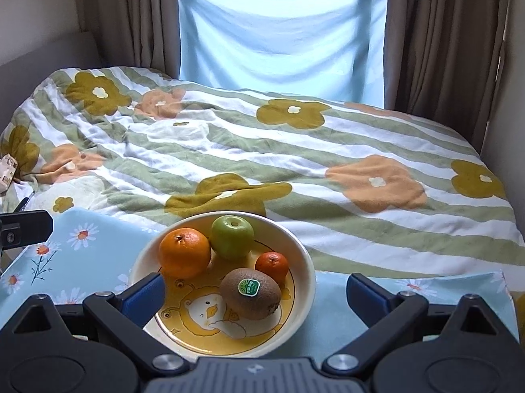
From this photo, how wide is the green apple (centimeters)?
For the green apple, the width is 4.9 centimetres.
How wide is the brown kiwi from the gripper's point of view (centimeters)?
The span of the brown kiwi from edge to edge is 6.1 centimetres.
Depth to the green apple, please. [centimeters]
The distance from the camera to the green apple is 33.0 centimetres.
